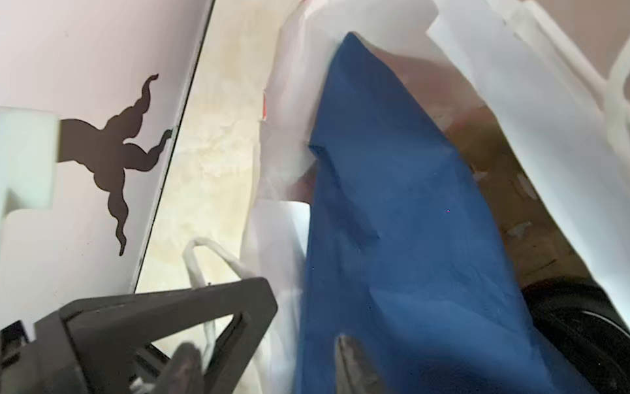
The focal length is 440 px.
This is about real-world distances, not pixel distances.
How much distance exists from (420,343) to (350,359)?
0.553ft

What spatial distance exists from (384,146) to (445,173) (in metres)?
0.04

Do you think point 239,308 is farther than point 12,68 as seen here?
No

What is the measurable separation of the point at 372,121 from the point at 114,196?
0.49 meters

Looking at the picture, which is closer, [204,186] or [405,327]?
[405,327]

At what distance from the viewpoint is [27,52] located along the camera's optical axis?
0.46 meters

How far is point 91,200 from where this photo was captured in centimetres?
57.8

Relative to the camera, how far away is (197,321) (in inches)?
6.76

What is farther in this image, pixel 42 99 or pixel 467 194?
pixel 42 99

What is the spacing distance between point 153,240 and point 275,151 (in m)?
0.43

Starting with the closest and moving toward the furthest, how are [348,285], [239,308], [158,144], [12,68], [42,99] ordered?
1. [239,308]
2. [348,285]
3. [12,68]
4. [42,99]
5. [158,144]

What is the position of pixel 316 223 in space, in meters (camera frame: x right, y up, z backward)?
(0.000, -0.011, -0.227)

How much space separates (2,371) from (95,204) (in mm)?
491

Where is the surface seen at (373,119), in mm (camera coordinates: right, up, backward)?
(31, 41, -241)

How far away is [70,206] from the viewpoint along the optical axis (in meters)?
0.56

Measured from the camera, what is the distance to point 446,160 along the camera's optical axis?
25.4 cm

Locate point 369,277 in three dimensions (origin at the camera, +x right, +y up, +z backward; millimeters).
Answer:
(27, -38, -251)

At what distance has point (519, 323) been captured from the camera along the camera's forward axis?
0.782 ft

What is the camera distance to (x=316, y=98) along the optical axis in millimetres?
226

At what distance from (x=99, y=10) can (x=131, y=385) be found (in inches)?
19.97

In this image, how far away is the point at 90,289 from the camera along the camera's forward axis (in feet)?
2.02

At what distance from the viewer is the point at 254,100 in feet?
1.74

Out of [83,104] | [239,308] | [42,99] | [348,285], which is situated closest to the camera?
[239,308]
